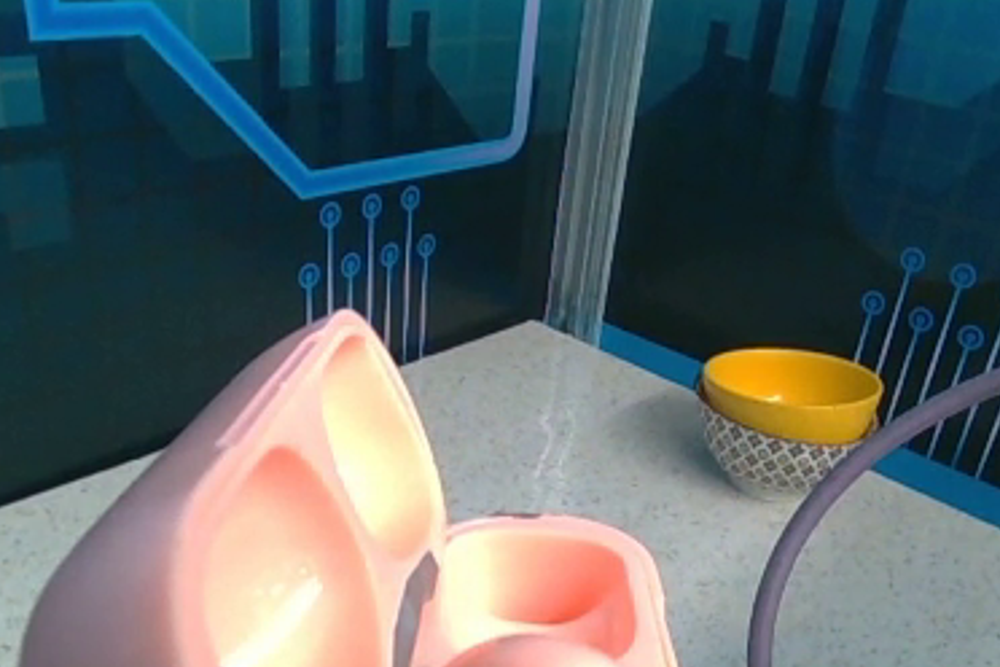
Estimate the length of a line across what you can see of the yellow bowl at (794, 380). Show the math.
Actual size ≈ 10.6 cm
Opposite edges: (701, 381), (877, 406)
Size in pixels = sqrt((877 - 701)^2 + (406 - 381)^2) = 178 px
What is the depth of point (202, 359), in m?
0.667
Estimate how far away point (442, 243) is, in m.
0.793
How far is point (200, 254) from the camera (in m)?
0.637
